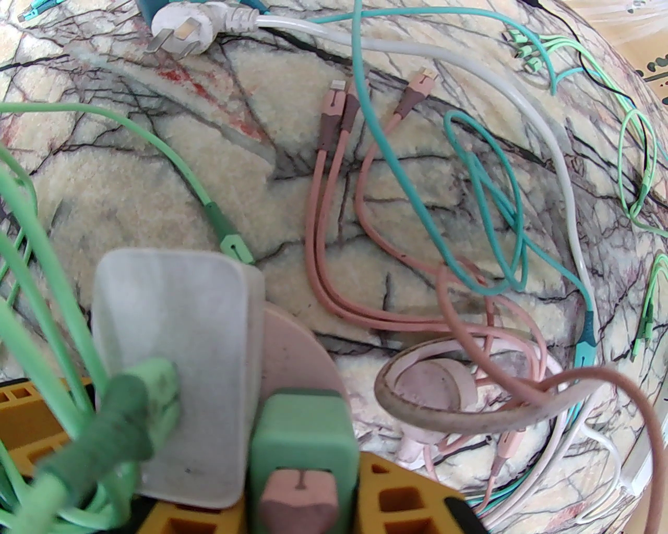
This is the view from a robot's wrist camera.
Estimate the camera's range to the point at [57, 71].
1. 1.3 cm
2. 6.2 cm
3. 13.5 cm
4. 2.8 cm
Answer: 3
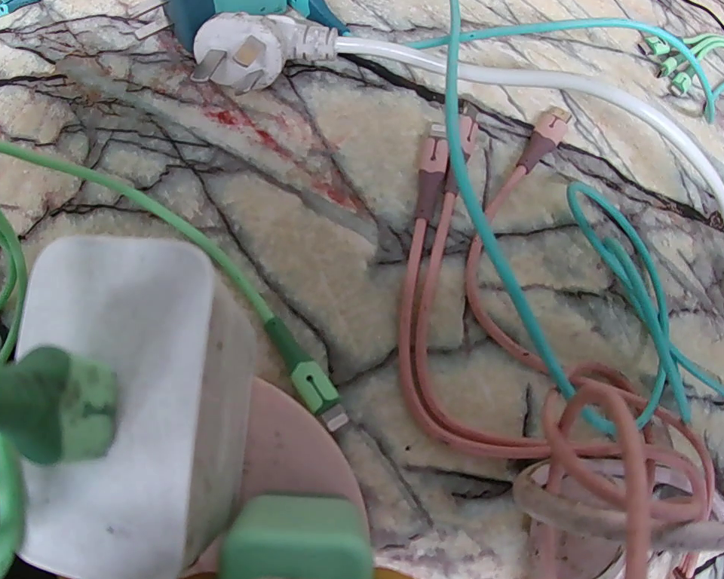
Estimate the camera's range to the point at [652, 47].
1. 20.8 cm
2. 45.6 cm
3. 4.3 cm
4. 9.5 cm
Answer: 1
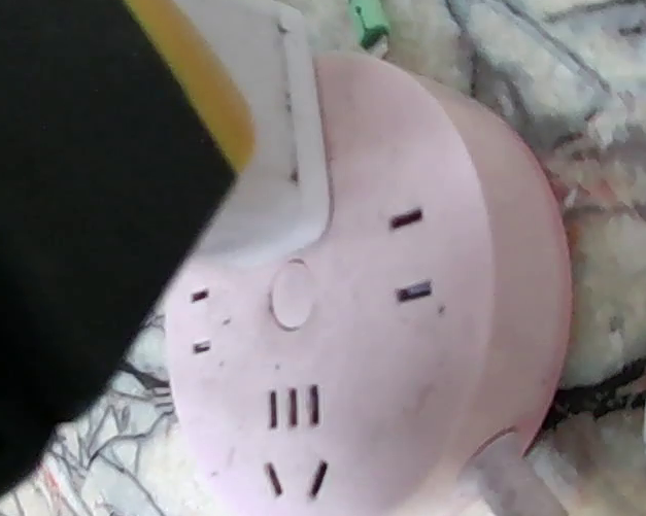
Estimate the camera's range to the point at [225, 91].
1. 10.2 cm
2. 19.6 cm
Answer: 1
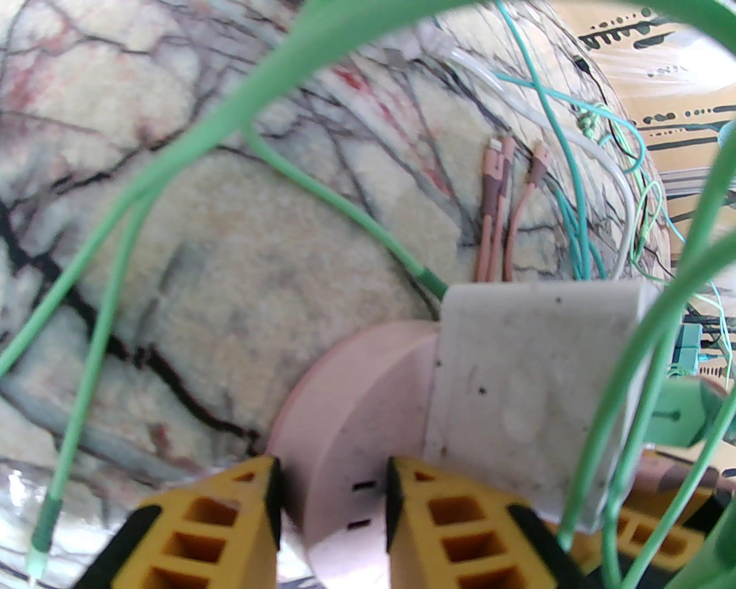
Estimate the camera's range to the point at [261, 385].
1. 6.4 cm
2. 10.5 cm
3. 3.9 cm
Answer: 2
